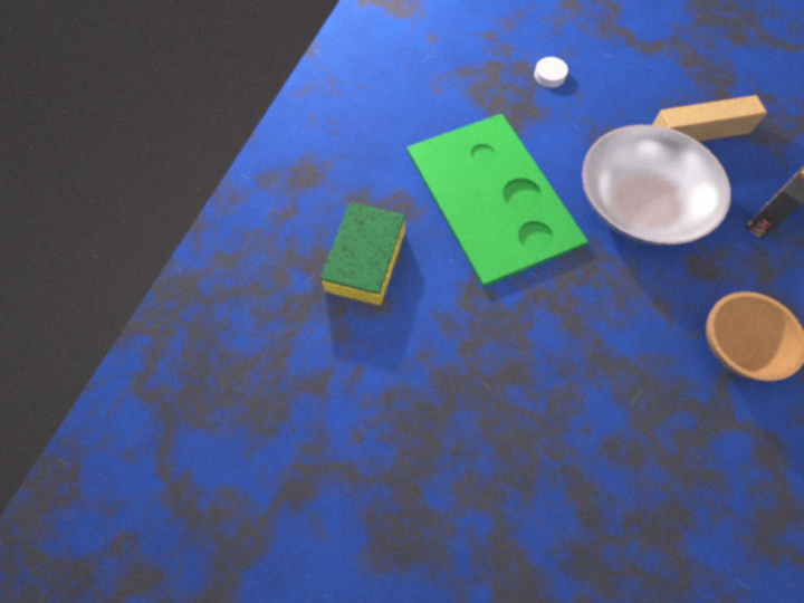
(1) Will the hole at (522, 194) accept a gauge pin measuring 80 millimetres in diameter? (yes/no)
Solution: No.
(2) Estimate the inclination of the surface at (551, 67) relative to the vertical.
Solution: 90°.
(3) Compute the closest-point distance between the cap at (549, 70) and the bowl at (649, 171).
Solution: 119 millimetres.
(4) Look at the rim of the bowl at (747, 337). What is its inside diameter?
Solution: 81 millimetres.
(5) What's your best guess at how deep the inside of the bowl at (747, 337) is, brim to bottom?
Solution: 34 millimetres.
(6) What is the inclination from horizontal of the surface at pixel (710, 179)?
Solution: 58°.
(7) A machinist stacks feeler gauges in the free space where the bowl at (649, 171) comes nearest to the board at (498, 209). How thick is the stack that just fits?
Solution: 23 millimetres.
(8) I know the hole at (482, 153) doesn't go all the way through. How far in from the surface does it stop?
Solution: 3 millimetres.
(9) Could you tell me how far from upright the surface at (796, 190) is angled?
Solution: 90°.
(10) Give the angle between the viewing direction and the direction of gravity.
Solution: 25°.
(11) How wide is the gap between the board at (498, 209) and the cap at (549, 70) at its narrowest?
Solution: 79 millimetres.
